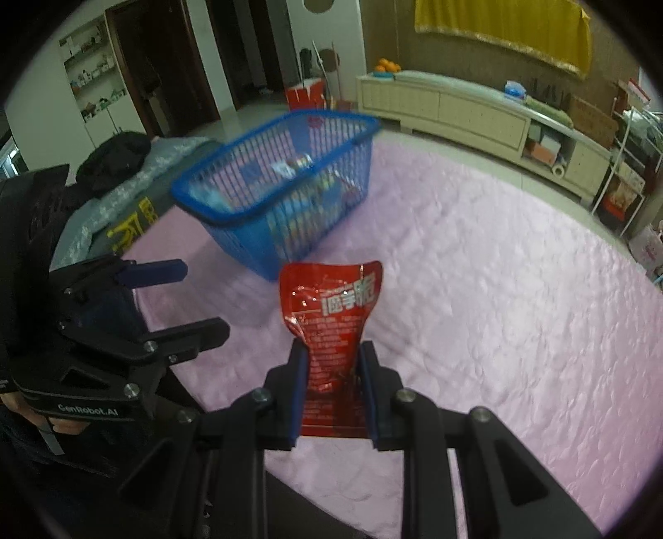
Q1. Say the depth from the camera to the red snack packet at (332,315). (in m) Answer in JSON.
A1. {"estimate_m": 0.11}

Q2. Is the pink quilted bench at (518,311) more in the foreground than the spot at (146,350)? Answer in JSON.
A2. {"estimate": false}

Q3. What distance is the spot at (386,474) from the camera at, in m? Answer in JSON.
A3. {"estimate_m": 0.17}

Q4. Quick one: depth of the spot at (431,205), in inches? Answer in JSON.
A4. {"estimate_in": 14}

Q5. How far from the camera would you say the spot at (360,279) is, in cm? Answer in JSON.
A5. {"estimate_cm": 12}

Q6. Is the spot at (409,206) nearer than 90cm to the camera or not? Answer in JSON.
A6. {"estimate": true}

